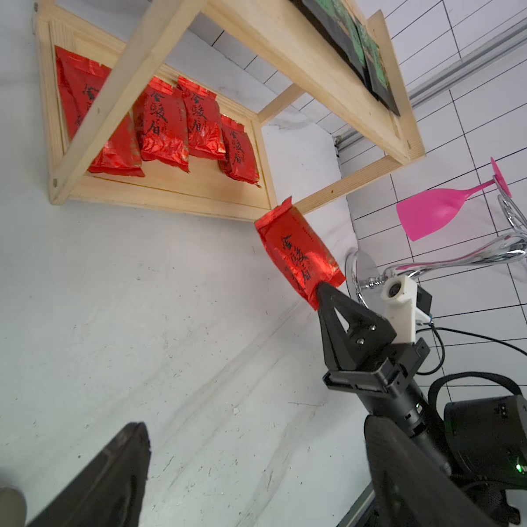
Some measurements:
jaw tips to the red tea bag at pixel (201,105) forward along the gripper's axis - 13.2 in
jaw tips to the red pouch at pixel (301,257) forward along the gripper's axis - 7.8 in
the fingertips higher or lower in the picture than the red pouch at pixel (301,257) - lower
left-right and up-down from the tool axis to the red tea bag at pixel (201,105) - 2.2 in left, 3.5 in up
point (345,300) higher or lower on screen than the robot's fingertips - higher
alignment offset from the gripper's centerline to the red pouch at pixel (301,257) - 2.0 in right, 1.4 in down
